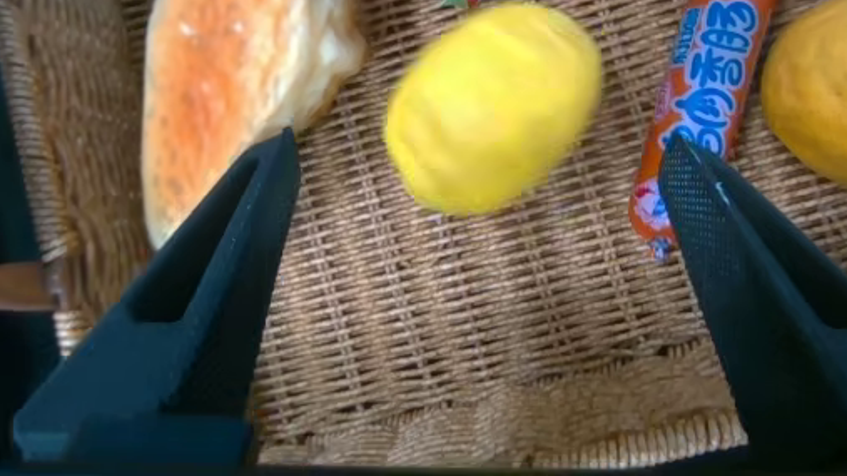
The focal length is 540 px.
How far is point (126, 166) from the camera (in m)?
0.210
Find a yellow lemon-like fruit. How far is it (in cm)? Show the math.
Position in the image: (495, 101)
Edge pixels: (414, 198), (567, 16)
Apparent size = √((567 - 414)² + (198 - 16)²) = 238 px
True size ≈ 7.9 cm
Depth = focal length · true size / apparent size = 540 · 7.9 / 238 = 17.9 cm
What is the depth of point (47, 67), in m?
0.184
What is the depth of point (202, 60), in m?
0.187
